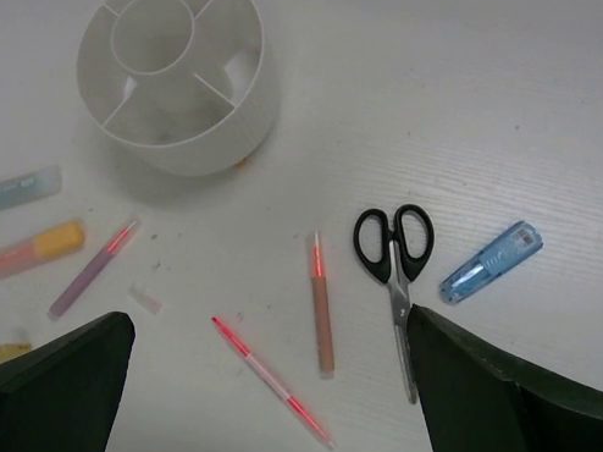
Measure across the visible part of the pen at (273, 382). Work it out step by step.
Physical span ≈ 14.3 cm
Opposite edges: (213, 317), (333, 447)
Apparent span = √((333 − 213)² + (447 − 317)²) = 177 px
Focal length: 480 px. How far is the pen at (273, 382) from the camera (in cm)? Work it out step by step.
Distance = focal length × physical span / apparent span = 480 × 14.3 / 177 = 38.8 cm
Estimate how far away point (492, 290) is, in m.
0.378
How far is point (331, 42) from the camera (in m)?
0.433
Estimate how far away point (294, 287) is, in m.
0.405
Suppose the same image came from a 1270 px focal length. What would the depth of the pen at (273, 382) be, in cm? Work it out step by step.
Distance = focal length × physical span / apparent span = 1270 × 14.3 / 177 = 102.6 cm
